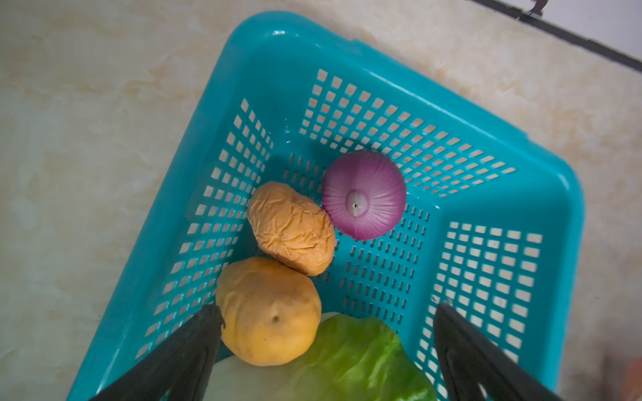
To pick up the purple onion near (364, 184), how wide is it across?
It's about 6.6 cm across.
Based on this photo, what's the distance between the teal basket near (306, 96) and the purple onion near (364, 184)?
About 7.7 cm.
